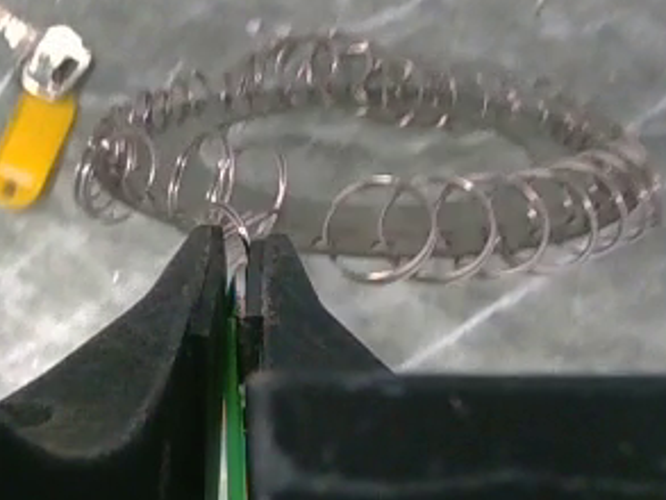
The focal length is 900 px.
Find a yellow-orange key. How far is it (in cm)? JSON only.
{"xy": [28, 151], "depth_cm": 32.2}
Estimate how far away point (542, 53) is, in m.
0.294
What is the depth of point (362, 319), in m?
0.302
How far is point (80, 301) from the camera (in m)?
0.322
